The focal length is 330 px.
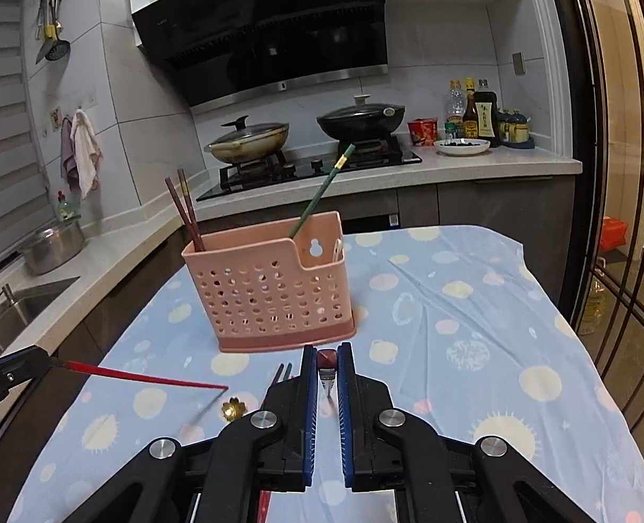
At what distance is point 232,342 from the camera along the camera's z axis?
0.409 meters

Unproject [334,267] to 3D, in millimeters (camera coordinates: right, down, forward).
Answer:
(14, 6, 362)

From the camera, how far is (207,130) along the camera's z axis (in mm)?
1415

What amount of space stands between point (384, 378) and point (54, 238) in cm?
105.1

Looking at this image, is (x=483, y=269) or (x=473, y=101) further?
(x=473, y=101)

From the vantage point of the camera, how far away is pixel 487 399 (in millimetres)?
272

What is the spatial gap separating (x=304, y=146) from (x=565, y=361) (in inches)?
53.33

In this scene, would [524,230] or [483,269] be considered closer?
[483,269]

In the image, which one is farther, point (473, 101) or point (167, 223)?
point (473, 101)

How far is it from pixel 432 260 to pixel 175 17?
117.5cm

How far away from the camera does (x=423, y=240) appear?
23.63 inches

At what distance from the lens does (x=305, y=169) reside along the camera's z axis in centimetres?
112.4

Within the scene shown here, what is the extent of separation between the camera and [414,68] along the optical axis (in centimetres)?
122.6

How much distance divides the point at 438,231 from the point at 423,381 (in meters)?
0.375

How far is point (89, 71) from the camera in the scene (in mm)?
761

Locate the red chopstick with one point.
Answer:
(136, 377)

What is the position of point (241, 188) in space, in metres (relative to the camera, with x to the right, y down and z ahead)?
(-0.275, -0.250, 1.075)

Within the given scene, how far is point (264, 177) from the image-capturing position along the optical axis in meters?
1.122
